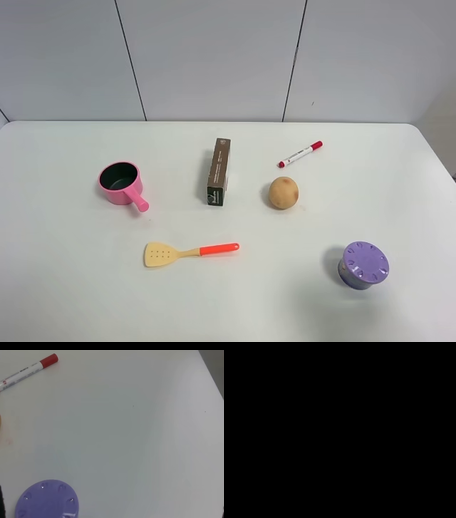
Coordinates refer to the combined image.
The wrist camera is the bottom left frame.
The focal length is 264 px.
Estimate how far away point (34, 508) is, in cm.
32.1
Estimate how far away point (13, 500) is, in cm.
38.5
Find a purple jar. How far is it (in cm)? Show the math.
Pixel: (48, 510)
Edges: (15, 511), (78, 511)
Size in pixels = 78 - 15 = 63 px
Actual size ≈ 7.5 cm
Depth = focal length × actual size / size in pixels = 264 × 7.5 / 63 = 31.4 cm
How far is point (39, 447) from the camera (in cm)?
44.0
